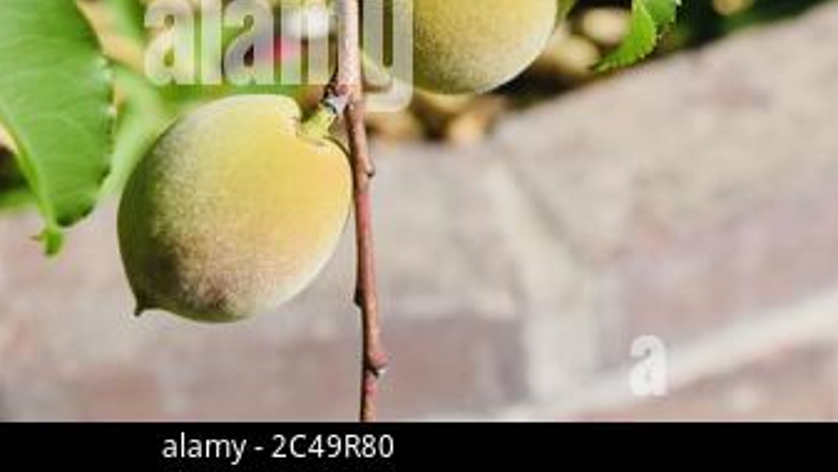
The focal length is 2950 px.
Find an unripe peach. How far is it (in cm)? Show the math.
Location: (232, 209)
Edge pixels: (135, 296), (326, 125)
Span in the image = sqrt((326 - 135)**2 + (296 - 125)**2) = 256 px
True span ~ 5.1 cm
Depth = focal length * true span / span in the image = 2950 * 5.1 / 256 = 58.8 cm
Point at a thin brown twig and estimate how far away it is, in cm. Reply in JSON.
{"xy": [351, 85], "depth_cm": 57.9}
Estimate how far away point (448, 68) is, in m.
0.603
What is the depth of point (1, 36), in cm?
48.9
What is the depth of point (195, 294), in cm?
58.5
